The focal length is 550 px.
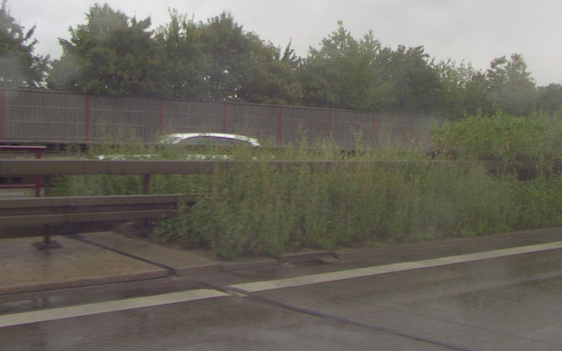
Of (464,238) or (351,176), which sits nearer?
(351,176)

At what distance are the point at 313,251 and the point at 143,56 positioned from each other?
2233 centimetres

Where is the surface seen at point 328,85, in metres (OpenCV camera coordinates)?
(3.17, -5.94, 37.92)

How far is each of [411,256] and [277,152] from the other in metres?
2.96

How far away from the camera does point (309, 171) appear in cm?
862

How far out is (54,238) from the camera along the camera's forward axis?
682 centimetres

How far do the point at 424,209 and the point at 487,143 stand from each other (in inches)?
133

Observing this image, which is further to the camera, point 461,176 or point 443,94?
point 443,94

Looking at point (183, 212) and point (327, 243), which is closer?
point (183, 212)

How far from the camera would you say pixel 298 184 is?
8270 millimetres

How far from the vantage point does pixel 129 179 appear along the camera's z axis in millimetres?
8183

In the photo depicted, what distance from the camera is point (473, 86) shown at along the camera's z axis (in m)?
48.9

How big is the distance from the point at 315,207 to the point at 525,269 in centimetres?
507

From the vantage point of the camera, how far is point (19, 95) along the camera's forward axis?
24.9 meters

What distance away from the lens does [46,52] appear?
28027 mm

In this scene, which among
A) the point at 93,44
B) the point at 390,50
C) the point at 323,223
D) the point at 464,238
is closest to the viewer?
the point at 323,223

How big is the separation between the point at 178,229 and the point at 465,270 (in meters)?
5.42

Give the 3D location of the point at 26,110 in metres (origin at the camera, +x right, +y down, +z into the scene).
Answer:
(-12.18, -2.95, 25.15)

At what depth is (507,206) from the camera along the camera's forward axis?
1061cm

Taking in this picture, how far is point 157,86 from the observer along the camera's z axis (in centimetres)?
2832

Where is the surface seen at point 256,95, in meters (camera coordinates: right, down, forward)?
(-1.59, -4.79, 34.26)

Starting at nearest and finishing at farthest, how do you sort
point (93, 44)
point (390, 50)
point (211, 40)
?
point (93, 44) → point (211, 40) → point (390, 50)

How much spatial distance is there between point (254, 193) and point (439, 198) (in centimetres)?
361
